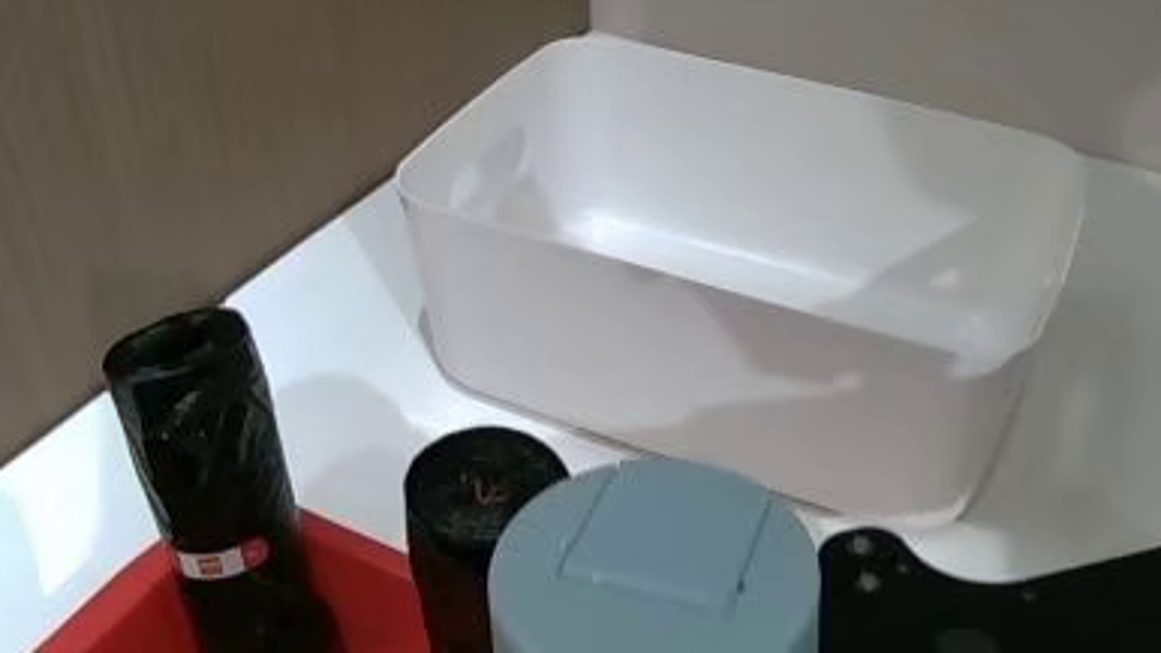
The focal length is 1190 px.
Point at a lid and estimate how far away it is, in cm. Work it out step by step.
Pixel: (657, 585)
Edge pixels: (494, 619), (813, 619)
Size in pixels = 813 − 494 = 319 px
Actual size ≈ 4.5 cm
Distance from the camera = focal length × actual size ÷ size in pixels = 1190 × 4.5 ÷ 319 = 16.8 cm
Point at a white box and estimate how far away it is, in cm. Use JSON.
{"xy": [684, 314], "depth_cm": 49.9}
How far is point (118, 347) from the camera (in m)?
0.37
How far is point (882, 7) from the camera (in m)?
0.84
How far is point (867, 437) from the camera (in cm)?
49.5
